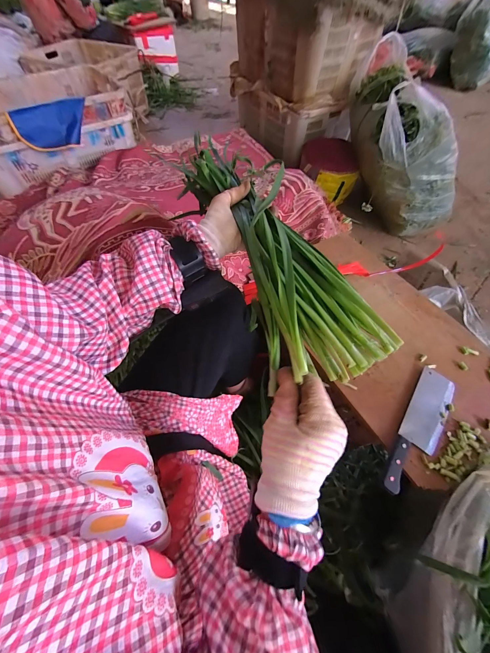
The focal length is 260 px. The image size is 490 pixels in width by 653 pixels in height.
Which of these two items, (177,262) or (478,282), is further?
(478,282)

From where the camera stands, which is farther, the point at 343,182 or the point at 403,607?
the point at 343,182

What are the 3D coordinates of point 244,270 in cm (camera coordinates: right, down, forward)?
(-0.1, -16.1, 72.5)

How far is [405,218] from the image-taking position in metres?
1.11

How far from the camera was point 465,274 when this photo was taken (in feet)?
3.59

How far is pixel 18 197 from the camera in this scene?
3.340ft

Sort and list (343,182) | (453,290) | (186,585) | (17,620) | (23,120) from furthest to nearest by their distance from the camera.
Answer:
(343,182), (23,120), (453,290), (186,585), (17,620)

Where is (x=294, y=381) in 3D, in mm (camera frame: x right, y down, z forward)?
(50, 55, 257)

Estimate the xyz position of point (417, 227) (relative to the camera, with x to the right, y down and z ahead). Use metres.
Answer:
(0.792, -0.457, 1.156)

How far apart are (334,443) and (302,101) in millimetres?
1519

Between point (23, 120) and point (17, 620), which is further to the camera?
point (23, 120)

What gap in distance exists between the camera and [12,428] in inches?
6.70

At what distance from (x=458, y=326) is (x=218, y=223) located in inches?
24.57

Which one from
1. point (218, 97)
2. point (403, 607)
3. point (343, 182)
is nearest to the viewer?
point (403, 607)

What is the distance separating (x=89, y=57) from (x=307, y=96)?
62.84 inches

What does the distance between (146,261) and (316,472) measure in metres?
0.29

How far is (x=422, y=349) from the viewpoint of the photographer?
0.58m

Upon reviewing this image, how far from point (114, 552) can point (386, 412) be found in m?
0.51

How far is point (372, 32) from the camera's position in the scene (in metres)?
1.04

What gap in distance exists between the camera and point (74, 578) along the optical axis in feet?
0.49

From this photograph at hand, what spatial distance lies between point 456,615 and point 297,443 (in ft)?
1.24

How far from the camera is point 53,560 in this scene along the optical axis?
0.14 m

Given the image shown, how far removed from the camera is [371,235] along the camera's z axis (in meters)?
1.22
